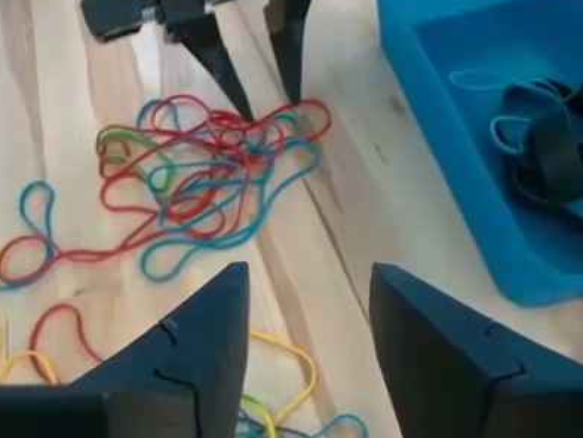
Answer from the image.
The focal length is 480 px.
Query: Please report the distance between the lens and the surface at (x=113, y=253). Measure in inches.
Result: about 12.3 inches
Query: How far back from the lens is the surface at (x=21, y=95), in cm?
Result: about 39.6 centimeters
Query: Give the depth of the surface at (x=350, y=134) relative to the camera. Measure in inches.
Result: about 13.4 inches
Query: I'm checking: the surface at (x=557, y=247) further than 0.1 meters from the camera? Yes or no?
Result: yes
